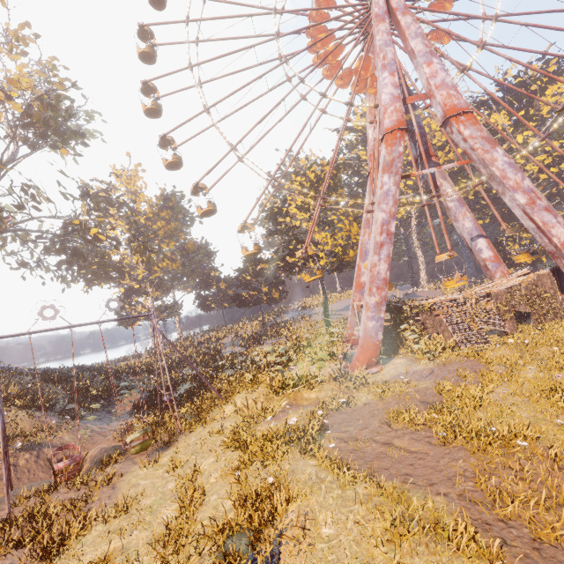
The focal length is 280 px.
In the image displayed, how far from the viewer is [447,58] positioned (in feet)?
71.8

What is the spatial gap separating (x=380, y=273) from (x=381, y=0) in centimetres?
2130

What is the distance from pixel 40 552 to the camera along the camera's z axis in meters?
7.34

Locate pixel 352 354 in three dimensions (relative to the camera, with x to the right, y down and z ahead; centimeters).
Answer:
(522, 535, 2075)

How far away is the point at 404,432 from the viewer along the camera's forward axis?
9.34 meters

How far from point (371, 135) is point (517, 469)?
85.2 ft

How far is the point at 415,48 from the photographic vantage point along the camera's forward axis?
20.5 metres

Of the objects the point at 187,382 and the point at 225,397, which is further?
the point at 187,382

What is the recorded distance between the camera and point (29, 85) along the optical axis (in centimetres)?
2569

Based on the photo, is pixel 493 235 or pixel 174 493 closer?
pixel 174 493

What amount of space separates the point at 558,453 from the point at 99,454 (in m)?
17.2

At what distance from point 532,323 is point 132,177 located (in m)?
55.2

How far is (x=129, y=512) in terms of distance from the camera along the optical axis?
27.3 ft

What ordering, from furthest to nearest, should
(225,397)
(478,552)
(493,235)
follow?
(493,235)
(225,397)
(478,552)

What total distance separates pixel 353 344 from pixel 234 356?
1284cm

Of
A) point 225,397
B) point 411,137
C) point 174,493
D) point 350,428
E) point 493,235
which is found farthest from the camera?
point 493,235

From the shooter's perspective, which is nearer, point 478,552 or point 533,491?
point 478,552

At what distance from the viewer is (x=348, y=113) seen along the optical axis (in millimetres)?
23859

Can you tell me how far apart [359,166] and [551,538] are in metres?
63.1

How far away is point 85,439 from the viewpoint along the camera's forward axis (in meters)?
16.0

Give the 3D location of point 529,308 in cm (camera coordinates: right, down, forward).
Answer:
(1667, 181, 1902)

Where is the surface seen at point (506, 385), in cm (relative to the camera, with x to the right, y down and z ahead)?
(987, 456, 1241)

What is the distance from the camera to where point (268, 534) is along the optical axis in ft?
20.1
